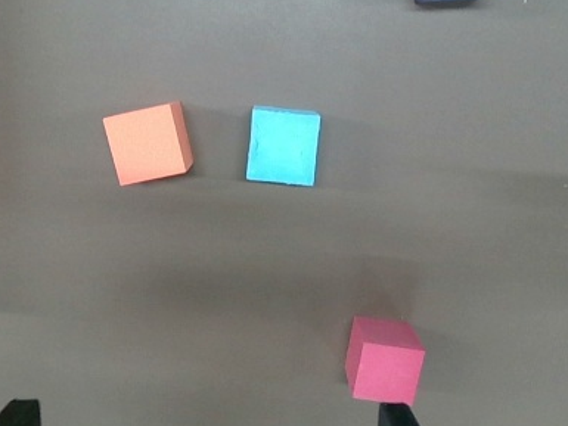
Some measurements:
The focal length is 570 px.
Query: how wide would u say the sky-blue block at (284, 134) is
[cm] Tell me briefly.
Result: About 5.6 centimetres, judging by the image.
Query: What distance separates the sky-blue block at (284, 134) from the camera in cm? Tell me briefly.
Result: Close to 48.3 centimetres.
